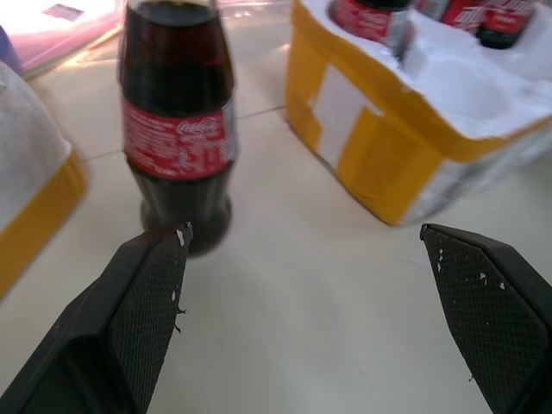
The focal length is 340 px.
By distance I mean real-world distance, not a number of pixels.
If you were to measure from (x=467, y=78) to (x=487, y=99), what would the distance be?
23mm

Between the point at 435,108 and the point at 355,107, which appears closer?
the point at 435,108

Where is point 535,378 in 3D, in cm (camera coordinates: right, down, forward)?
(4.6, 3.0, 6.0)

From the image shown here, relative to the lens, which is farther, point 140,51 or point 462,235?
point 140,51

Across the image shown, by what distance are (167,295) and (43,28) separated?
0.351m

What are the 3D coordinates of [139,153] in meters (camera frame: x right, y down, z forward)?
(-0.065, -0.027, 0.161)

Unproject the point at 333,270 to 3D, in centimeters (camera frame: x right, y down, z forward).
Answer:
(3.7, 4.0, 22.2)

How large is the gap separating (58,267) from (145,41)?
14.4 cm

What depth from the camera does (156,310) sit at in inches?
2.93

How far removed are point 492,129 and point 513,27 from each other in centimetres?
12.9

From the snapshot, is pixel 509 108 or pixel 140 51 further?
pixel 509 108

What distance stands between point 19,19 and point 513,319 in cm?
42.3

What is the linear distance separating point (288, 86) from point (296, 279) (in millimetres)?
160

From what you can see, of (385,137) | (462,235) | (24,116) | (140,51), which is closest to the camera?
(462,235)

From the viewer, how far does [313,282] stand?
21.4 centimetres

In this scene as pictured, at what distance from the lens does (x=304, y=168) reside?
0.906 feet

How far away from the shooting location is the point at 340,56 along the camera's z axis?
0.216 m

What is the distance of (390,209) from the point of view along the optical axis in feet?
0.793

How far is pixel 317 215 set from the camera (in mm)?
248

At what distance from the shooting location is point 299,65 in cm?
25.5

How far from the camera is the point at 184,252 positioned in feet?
0.312

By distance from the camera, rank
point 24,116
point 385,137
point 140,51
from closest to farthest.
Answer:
1. point 140,51
2. point 24,116
3. point 385,137

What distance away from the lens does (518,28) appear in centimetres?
25.0
